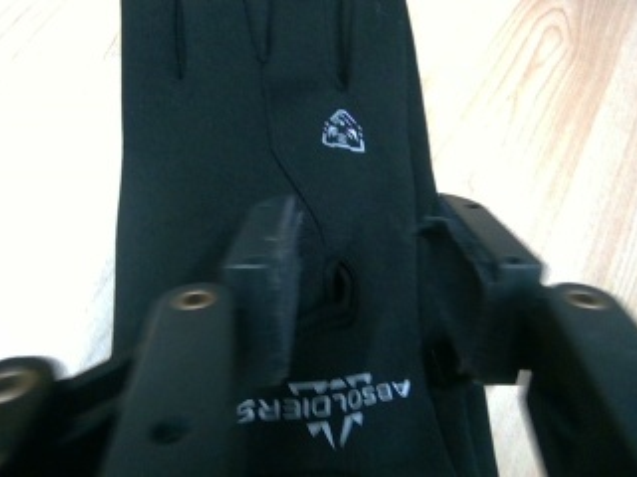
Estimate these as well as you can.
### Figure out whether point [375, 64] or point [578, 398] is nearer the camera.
point [578, 398]

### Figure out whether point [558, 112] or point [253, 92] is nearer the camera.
point [253, 92]

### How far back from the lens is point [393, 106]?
16.7 centimetres

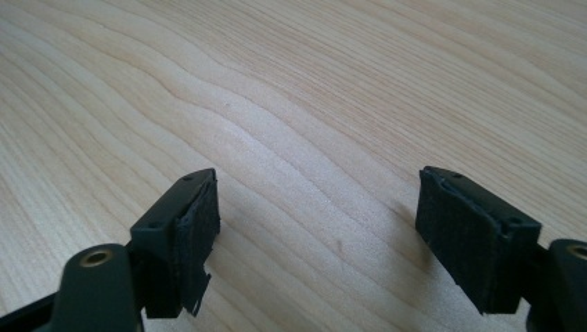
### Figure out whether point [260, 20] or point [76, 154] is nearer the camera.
point [76, 154]

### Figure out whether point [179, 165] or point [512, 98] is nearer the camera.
point [179, 165]

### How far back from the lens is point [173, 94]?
13.6 centimetres

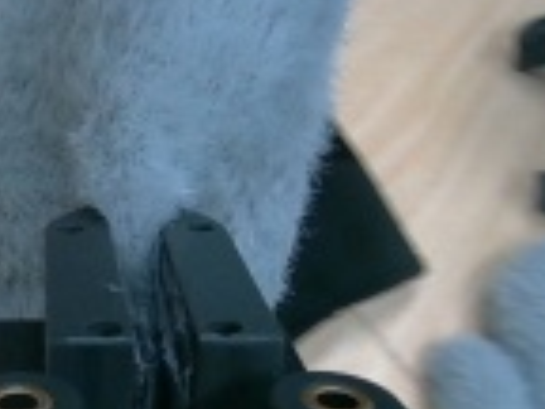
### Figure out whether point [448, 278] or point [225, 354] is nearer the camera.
point [225, 354]

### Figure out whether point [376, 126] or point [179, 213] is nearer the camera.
point [179, 213]

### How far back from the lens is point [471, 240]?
34.6 centimetres

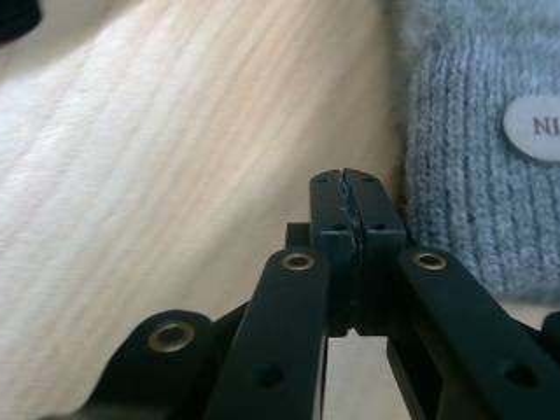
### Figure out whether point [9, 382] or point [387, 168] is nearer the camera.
point [9, 382]

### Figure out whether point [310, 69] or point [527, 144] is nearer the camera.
point [527, 144]

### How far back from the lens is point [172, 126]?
11.9 centimetres

